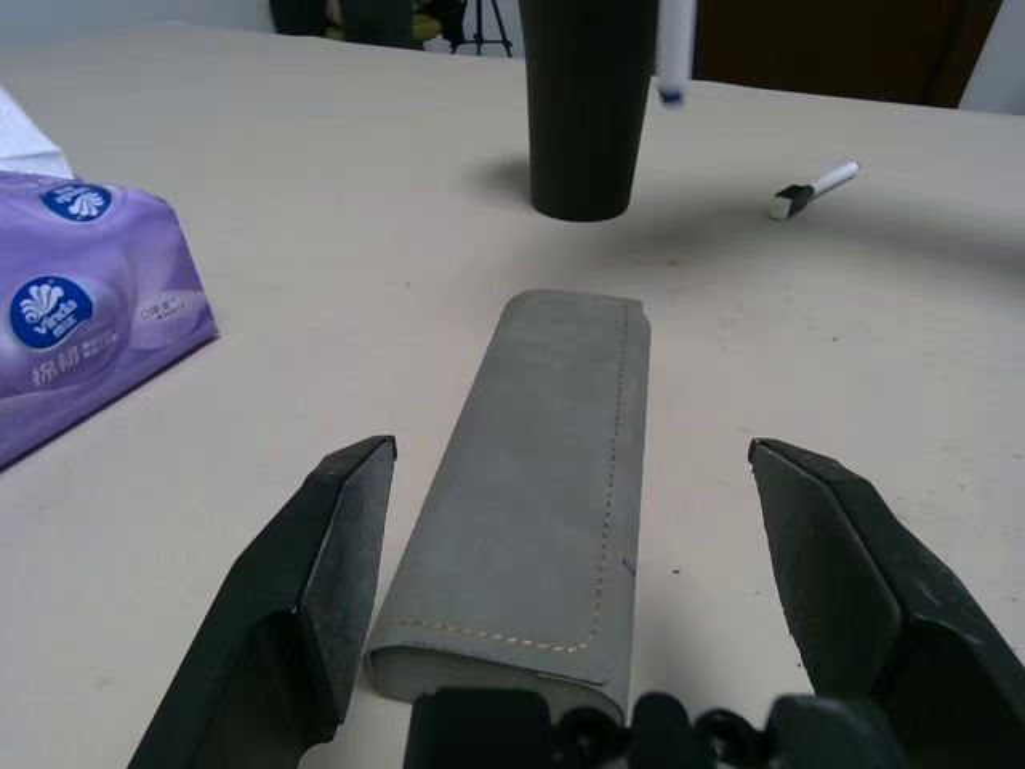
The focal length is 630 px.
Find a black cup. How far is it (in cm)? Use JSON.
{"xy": [588, 104], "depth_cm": 32.1}
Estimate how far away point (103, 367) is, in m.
0.223
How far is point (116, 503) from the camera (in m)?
0.195
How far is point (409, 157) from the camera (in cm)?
45.4
